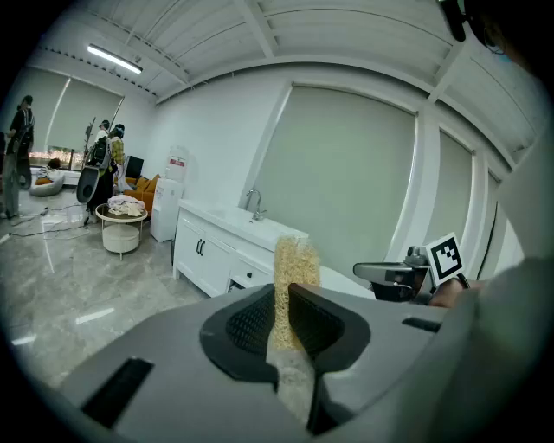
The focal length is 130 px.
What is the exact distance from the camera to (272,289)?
0.097 meters

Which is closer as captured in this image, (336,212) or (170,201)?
(336,212)

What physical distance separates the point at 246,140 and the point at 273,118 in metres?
0.411

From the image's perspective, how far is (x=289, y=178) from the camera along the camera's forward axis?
4.479 ft

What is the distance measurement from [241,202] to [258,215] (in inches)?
13.12

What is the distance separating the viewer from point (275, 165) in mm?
1403

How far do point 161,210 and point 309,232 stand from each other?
191.6 cm

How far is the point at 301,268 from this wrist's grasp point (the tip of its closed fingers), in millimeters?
17

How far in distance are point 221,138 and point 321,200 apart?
1.436 m

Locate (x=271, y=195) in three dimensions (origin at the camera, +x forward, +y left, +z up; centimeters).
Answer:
(142.8, 7.5, 28.4)

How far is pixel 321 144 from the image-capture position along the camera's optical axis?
126.2 centimetres

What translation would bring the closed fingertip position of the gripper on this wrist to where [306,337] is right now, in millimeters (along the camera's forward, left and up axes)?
(-33, -13, -34)

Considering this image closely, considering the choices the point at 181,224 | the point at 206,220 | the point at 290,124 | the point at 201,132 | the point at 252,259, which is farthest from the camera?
the point at 201,132

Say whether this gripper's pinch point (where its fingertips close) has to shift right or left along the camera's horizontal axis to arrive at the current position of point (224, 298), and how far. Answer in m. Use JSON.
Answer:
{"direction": "left", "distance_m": 0.042}

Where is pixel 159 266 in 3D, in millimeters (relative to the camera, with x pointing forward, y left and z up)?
(1115, 1316, -516)

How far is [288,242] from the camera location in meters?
0.117

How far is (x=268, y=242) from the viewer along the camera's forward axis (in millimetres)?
719

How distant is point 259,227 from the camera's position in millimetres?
1178

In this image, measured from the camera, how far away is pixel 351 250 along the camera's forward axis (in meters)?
1.217

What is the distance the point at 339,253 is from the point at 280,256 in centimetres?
134.1

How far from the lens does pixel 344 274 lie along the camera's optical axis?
48.82 inches

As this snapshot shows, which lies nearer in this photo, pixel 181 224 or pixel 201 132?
pixel 181 224

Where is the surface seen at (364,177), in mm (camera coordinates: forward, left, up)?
(1159, -885, 439)

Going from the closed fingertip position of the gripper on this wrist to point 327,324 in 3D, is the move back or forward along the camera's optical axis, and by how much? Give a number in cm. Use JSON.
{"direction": "back", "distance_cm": 5.0}

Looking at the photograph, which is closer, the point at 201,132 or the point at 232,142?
the point at 232,142

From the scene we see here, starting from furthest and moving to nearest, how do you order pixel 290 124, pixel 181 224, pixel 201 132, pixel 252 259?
pixel 201 132
pixel 290 124
pixel 181 224
pixel 252 259

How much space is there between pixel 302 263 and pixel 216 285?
3.324 ft
